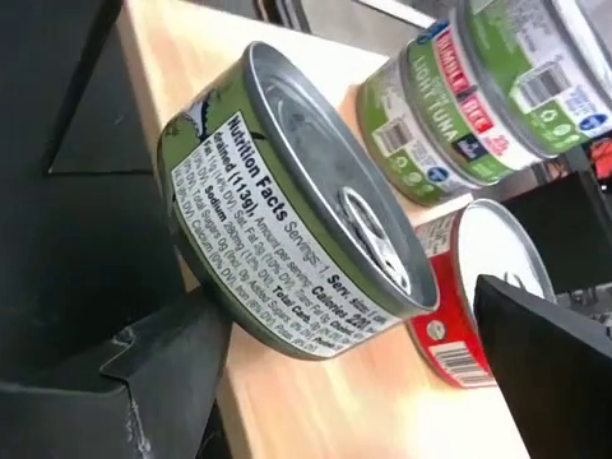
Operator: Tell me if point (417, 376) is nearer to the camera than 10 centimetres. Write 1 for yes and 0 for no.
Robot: 0
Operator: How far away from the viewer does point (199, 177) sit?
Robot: 9.1 centimetres
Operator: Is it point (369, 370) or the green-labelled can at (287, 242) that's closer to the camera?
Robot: The green-labelled can at (287, 242)
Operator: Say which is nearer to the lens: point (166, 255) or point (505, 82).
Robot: Point (505, 82)
